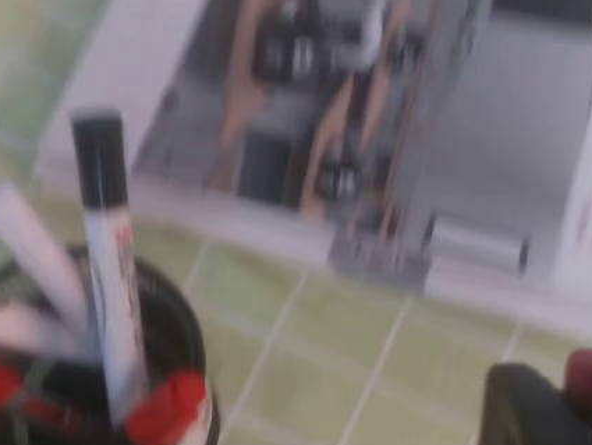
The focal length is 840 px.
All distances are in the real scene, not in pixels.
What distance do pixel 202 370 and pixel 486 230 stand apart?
0.503ft

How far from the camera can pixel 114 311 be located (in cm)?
25.8

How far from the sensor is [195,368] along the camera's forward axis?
281mm

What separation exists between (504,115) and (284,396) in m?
0.16

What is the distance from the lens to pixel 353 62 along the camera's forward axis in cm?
41.5

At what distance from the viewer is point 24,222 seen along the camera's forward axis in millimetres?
263

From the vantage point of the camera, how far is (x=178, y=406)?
0.25m

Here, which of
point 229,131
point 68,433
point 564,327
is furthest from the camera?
point 229,131

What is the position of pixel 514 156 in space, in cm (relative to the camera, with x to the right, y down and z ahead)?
(9.8, -2.9, 38.9)

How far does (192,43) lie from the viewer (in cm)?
42.3

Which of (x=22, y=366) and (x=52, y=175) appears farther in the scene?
(x=52, y=175)

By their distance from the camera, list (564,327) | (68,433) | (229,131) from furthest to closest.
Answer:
(229,131) → (564,327) → (68,433)

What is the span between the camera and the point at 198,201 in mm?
388

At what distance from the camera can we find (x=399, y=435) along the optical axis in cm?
35.9

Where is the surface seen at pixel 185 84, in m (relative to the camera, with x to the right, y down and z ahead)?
(-0.054, -0.067, 0.412)

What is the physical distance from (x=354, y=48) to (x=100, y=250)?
0.21m

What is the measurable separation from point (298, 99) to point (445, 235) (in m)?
0.10

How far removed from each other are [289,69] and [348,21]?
4.0cm

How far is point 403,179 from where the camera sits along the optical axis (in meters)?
0.39

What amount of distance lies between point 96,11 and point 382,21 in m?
0.15

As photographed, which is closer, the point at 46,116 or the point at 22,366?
the point at 22,366

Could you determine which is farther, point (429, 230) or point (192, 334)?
point (429, 230)

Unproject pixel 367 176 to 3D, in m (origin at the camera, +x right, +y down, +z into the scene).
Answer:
(0.032, -0.021, 0.388)
